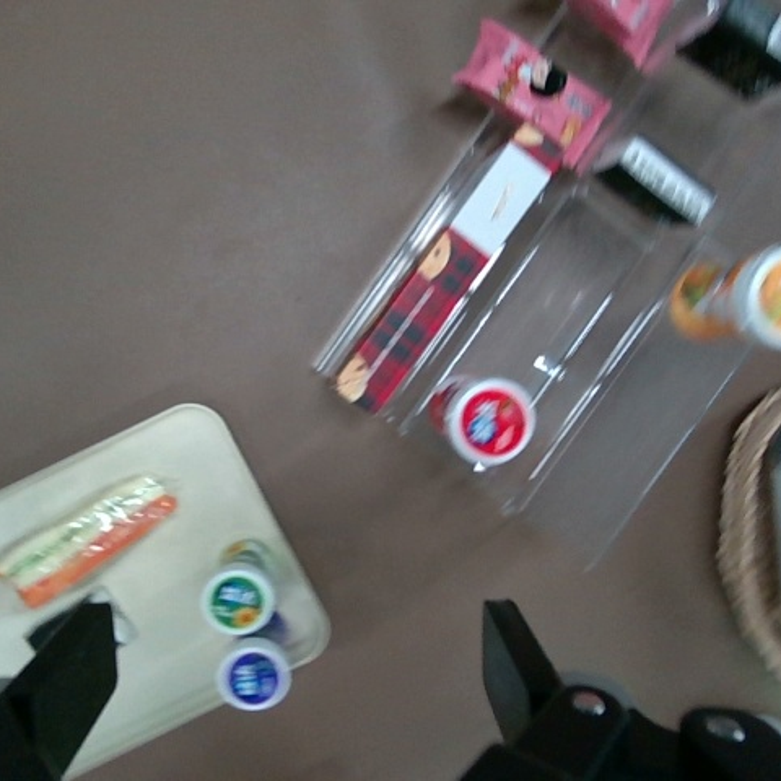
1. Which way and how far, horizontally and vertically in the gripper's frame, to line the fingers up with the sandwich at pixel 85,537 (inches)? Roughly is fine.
Move the gripper 8in to the left and 4in down.
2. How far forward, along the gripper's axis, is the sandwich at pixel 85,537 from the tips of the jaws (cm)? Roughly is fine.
About 34cm along the axis.
